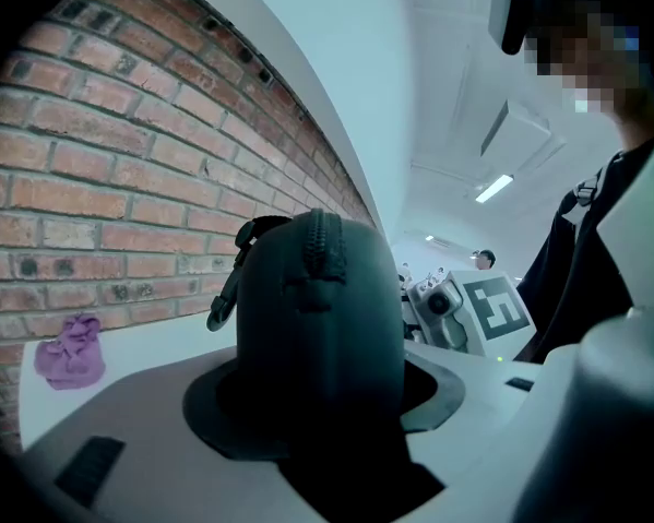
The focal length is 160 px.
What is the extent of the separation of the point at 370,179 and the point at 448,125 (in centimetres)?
216.2

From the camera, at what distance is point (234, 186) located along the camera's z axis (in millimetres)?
370

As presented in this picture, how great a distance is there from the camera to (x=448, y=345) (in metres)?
0.10

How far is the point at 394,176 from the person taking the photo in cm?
146.1

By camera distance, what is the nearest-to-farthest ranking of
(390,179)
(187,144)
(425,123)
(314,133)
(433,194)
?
(187,144) < (314,133) < (390,179) < (425,123) < (433,194)

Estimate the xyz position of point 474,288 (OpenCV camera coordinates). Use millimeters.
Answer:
(123, 23, 111)

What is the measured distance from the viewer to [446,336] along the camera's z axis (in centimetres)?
10.5

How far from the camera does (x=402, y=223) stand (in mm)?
4478

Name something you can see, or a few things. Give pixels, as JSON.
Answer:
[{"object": "case", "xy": [320, 309]}, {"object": "brick wall", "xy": [107, 179]}]

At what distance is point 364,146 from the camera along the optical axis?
609 millimetres

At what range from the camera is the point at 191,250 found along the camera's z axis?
331mm

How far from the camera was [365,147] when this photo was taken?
62.5cm

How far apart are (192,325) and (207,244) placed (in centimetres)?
22.2

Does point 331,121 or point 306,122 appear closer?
point 331,121

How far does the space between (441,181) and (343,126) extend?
3.29 m

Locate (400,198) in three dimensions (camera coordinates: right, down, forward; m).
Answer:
(1.210, -1.045, 2.503)

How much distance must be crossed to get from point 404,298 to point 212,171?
1.444 feet

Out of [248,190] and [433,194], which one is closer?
[248,190]
